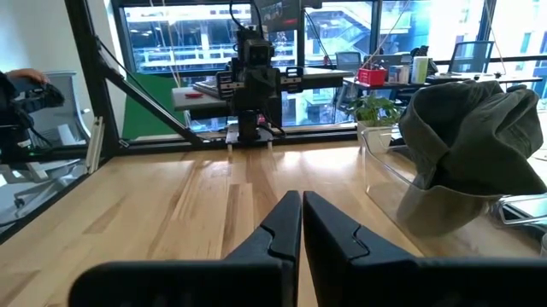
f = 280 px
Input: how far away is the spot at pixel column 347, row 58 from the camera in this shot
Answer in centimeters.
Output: 345.4
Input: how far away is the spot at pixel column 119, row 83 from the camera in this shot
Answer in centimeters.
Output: 67.5
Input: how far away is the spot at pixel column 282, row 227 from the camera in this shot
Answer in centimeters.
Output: 7.4
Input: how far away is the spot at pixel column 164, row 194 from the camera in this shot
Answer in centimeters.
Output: 52.2
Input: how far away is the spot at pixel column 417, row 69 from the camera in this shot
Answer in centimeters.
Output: 271.9
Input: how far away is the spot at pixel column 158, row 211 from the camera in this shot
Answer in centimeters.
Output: 46.3
